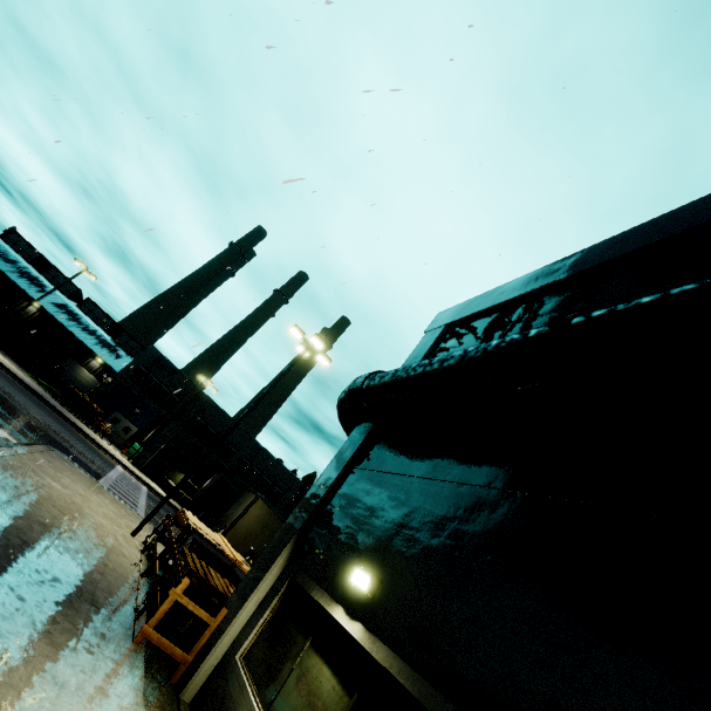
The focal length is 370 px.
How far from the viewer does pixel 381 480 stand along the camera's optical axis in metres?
7.54

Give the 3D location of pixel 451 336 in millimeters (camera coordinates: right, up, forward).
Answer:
(2736, 515, 10597)

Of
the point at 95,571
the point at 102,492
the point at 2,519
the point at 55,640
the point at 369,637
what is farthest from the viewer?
the point at 102,492

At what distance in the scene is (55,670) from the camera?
15.4ft

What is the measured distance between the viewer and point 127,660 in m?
6.09

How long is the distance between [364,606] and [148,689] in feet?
13.4

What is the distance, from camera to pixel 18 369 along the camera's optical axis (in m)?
33.8

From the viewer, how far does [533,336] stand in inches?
193

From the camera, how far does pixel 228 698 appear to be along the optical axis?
5.90 meters

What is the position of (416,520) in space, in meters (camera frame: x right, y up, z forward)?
(0.97, -2.59, 5.89)

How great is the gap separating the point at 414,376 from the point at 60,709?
632cm

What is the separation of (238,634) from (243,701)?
153 centimetres

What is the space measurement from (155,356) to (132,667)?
4255 cm

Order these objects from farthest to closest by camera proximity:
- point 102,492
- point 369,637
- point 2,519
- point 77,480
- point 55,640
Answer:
point 102,492 > point 77,480 > point 2,519 > point 55,640 > point 369,637

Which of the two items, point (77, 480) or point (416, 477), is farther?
point (77, 480)

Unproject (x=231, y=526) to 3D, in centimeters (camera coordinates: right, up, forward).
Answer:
(-617, -858, 1878)

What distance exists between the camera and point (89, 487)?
1431 centimetres

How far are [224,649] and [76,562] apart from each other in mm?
3667

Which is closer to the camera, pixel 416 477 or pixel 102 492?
pixel 416 477

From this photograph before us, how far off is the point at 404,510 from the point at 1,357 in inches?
1514

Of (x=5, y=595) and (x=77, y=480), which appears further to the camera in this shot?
(x=77, y=480)

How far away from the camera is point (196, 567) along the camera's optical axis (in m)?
9.29

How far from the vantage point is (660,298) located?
3.76 meters
